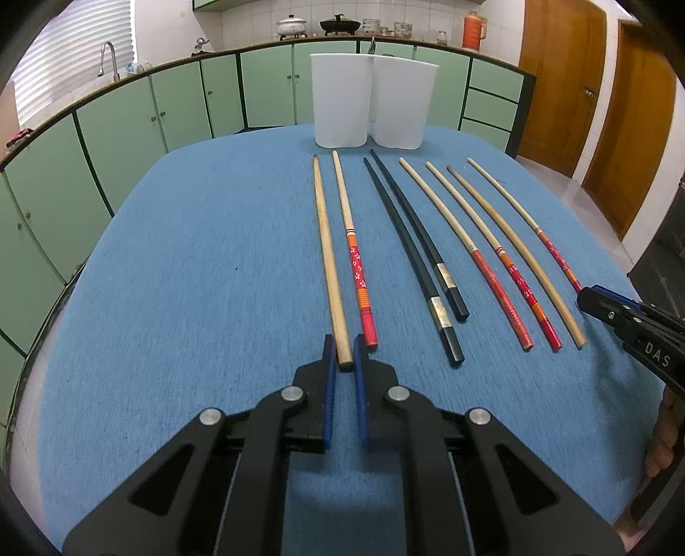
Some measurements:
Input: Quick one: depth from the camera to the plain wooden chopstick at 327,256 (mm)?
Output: 165 millimeters
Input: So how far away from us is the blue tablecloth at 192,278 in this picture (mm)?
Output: 158 millimeters
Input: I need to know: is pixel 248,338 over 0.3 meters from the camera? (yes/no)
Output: no
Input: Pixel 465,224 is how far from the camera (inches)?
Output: 8 inches
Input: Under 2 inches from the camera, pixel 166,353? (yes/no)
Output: no
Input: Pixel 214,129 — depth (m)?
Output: 1.50 meters
